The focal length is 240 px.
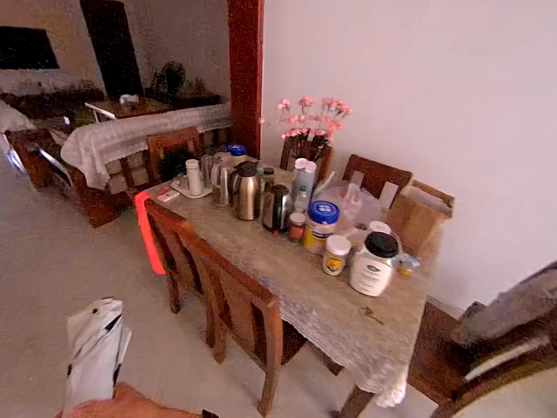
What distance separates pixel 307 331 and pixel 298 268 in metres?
0.237

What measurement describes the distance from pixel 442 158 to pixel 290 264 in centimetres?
84.5

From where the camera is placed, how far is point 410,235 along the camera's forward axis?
103.5 centimetres

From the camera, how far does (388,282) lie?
866 mm

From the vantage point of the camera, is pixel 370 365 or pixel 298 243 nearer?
pixel 370 365

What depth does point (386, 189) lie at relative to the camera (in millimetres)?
1212

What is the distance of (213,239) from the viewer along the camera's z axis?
114.2cm

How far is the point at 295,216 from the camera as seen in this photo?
1102mm

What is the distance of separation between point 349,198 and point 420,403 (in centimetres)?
128.5

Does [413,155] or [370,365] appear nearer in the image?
[370,365]

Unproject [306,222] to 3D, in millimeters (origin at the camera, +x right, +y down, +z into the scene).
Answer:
(123, 60, 1075)

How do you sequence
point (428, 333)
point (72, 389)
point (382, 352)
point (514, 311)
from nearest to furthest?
point (72, 389) < point (382, 352) < point (514, 311) < point (428, 333)

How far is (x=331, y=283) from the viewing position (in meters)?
0.938

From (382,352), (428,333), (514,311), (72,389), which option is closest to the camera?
(72,389)

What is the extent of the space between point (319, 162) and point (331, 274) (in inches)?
23.56

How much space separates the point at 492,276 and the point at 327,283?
35.20 inches

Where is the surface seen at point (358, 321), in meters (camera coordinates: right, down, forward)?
(0.268, 0.378, 0.815)

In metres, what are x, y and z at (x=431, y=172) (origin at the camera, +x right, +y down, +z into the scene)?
(0.785, -0.188, 1.240)

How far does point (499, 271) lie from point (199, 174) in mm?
1607

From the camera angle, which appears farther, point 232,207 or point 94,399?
point 232,207

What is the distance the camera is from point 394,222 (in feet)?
3.683

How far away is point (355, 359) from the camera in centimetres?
81.9

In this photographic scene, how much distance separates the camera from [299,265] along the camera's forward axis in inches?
40.82
